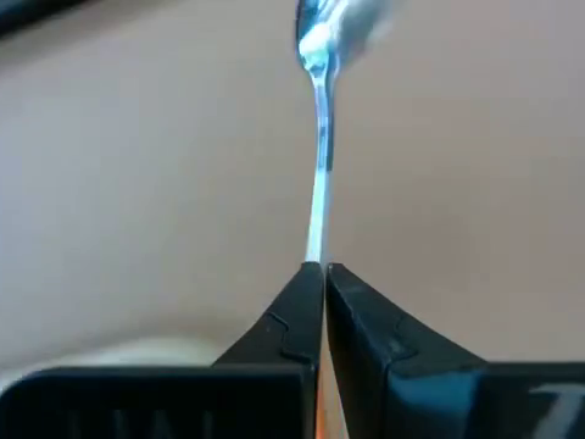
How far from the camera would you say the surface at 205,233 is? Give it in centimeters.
I'd say 21.2 centimeters.
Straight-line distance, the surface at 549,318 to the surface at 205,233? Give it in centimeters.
Approximately 17.6 centimeters.
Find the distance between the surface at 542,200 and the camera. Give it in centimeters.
About 18.4 centimeters.
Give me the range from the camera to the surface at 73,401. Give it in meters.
About 0.033 meters.
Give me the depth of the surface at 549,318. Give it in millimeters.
Approximately 185 millimeters.
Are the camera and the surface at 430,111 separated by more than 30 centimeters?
no
